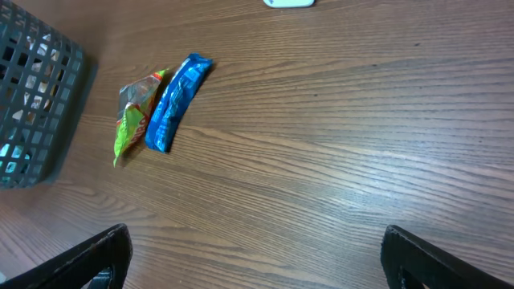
how far left-right is the shiny blue packet relative to the hand -> Left by 12.8 centimeters
Tool tip moves 78 centimeters along its heading. Still short of the shiny blue packet afterwards? -> No
